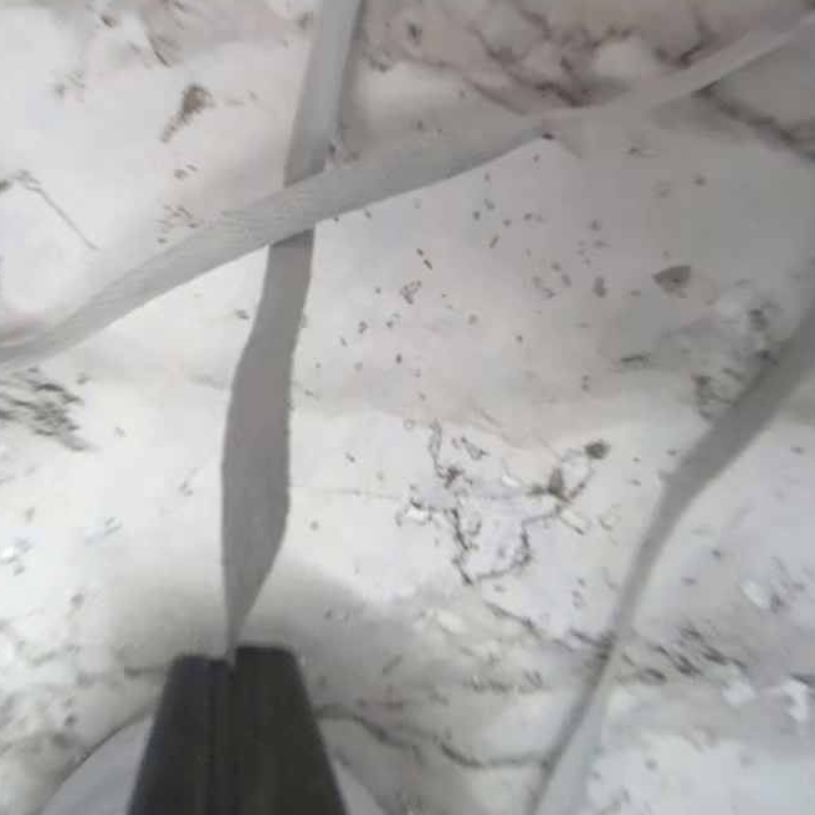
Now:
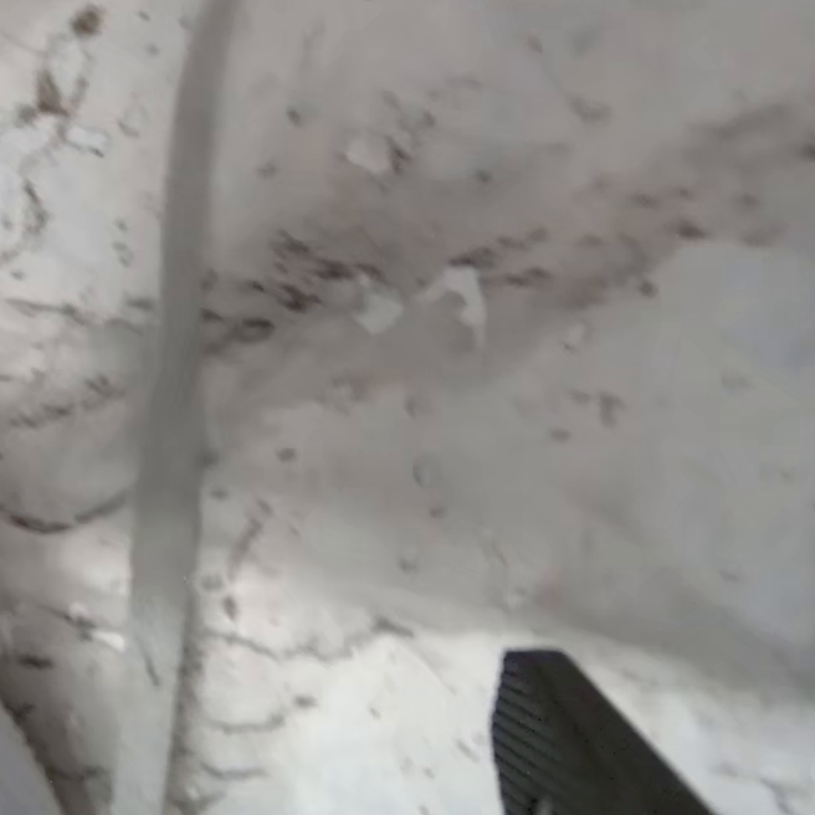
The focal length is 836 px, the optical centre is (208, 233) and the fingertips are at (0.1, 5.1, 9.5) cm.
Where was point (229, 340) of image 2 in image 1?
[633, 678]
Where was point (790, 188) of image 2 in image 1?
out of view
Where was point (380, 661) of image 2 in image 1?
out of view
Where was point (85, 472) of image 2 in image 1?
[505, 733]
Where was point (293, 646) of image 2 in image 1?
out of view
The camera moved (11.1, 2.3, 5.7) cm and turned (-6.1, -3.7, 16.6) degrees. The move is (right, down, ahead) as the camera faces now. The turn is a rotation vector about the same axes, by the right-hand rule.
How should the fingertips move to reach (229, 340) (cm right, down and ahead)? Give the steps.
Match in image 1: (633, 678)
Lens distortion: small
Corrected for the turn = (633, 678) rotated by (6.1, 3.7, -16.6) degrees = (781, 441)
Parallax in x = 781 - 229 = 552 px
Pixels from centre = 781 - 208 = 573 px
Depth = (focal length · move right - pixels from centre · move ahead) / parallax = (836 · 11.1 - 573 · 5.7) / 552 = (9279.6 - 3266.1) / 552 = 6013.5 / 552 = 10.9 cm
Right of the camera = (x - centre x) · depth / focal length = (229 - 208) · 10.9 / 836 = 0.3 cm
Down from the camera = (y - centre y) · depth / focal length = (340 - 233) · 10.9 / 836 = 1.4 cm
From the fingertips = (right, down, depth) - fingertips = (0.3, 1.4, 10.9) - (0.1, 5.1, 9.5) = (0.2, -3.7, 1.4) cm
Between the fingers? no
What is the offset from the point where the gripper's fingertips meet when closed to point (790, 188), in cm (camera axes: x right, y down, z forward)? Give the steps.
Match in image 1: out of view, so can't triangulate
Depth ≈ 9.6 cm
Right of the camera = (x - centre x) · depth / focal length = (790 - 208) · 9.6 / 836 = 6.7 cm
Down from the camera = (y - centre y) · depth / focal length = (188 - 233) · 9.6 / 836 = -0.5 cm
From the fingertips = (right, down, depth) - fingertips = (6.7, -0.5, 9.6) - (0.1, 5.1, 9.5) = (6.6, -5.6, 0.1) cm
Between the fingers? no
